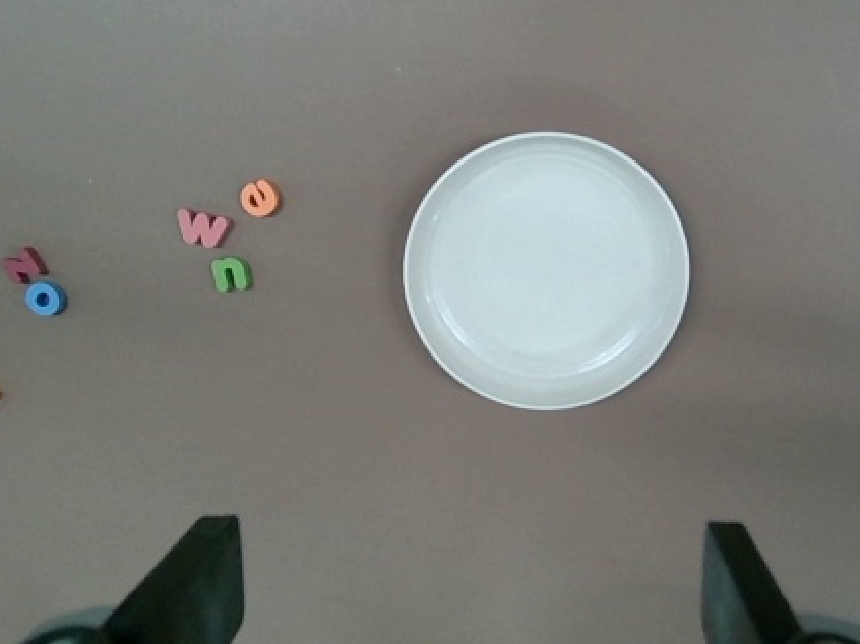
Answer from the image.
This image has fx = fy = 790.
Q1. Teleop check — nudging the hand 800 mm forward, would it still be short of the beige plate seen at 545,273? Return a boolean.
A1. false

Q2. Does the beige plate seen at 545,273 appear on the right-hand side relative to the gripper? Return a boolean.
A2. true

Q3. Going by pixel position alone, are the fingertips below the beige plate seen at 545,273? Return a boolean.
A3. true

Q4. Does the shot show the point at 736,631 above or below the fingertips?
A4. below

